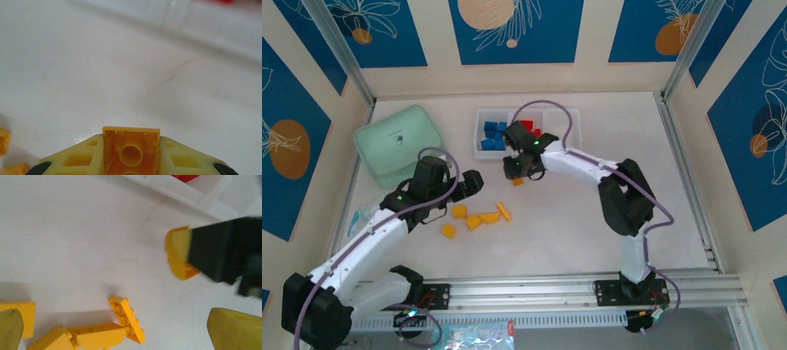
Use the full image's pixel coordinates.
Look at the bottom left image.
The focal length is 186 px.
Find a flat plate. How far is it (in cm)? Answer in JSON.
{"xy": [127, 319], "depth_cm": 23.4}
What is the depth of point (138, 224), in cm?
29.5
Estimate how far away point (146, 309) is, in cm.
28.2
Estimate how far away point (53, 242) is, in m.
0.224
